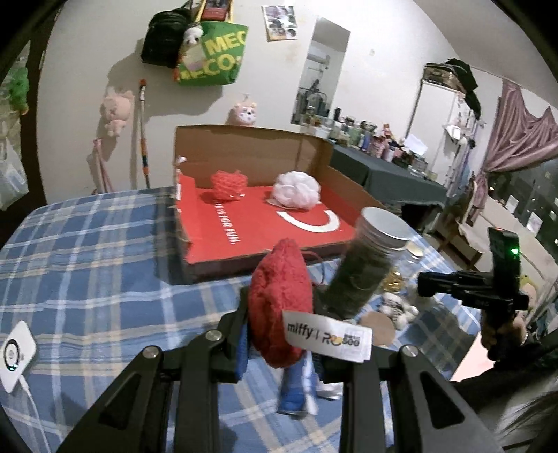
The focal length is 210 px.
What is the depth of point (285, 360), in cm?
8.0
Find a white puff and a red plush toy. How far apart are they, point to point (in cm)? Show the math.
White puff: pixel (296, 190), depth: about 40.9 cm
Red plush toy: pixel (281, 303), depth: about 8.3 cm
Gap in the image plane: about 13.0 cm
Depth gap = 40.9 - 8.3 = 32.6 cm
Distance = sqrt(gap in the image plane^2 + depth gap^2) = sqrt(13.0^2 + 32.6^2) = 35.1 cm
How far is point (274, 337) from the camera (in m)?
0.078
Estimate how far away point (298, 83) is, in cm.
110.8
